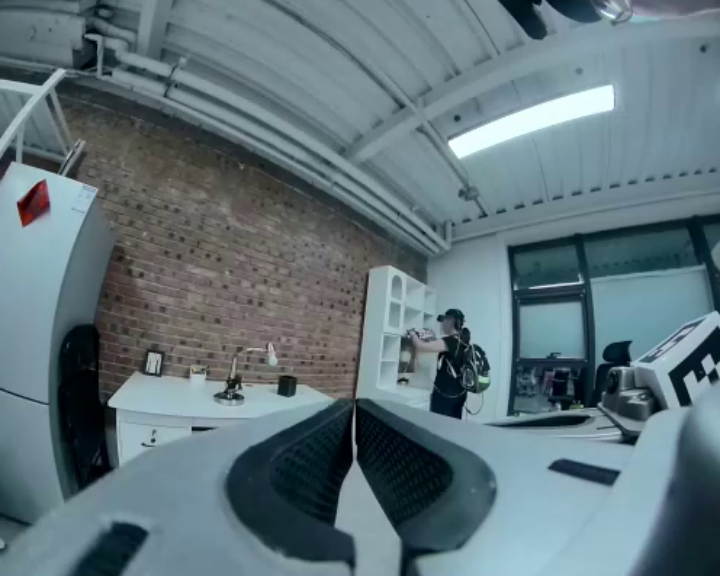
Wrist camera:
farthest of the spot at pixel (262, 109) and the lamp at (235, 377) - The spot at pixel (262, 109).
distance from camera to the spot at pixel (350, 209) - 2.30 m.
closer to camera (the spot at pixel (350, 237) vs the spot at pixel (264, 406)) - The spot at pixel (264, 406).
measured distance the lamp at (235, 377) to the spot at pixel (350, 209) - 1.95 m.
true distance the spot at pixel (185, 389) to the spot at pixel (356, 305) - 1.61 m.
